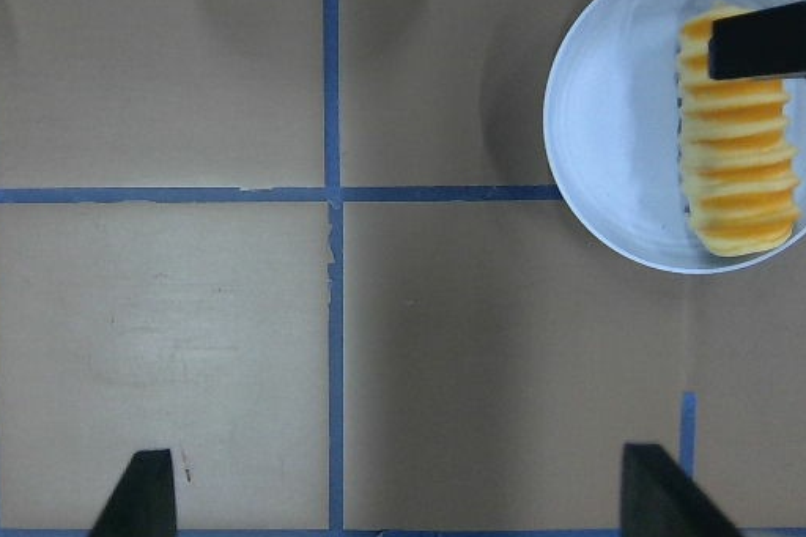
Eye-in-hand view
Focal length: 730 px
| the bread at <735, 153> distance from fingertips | 364mm |
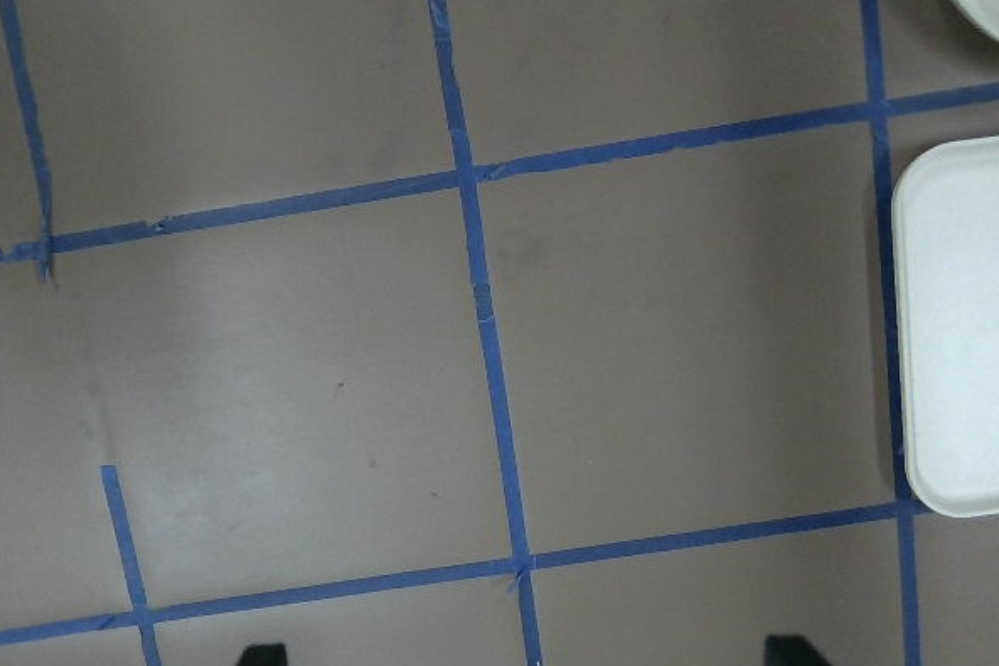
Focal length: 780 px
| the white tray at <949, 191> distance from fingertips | 428mm |
